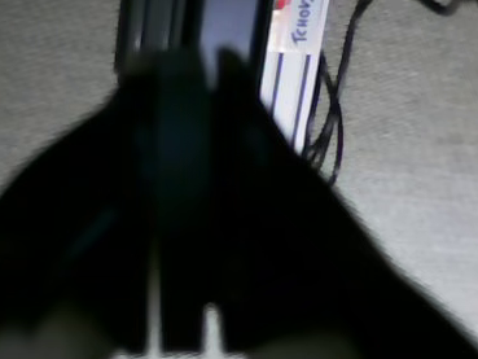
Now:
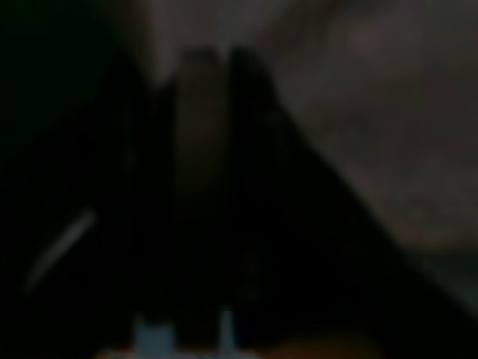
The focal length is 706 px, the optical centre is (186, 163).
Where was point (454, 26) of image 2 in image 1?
out of view
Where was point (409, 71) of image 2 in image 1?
out of view
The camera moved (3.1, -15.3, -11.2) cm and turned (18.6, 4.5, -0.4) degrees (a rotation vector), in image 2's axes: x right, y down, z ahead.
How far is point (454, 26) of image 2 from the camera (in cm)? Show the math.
Same point in image 1: out of view, so can't triangulate
Estimated depth ≈ 14.7 cm
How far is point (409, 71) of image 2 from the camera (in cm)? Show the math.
Same point in image 1: out of view, so can't triangulate
Estimated depth ≈ 14.6 cm
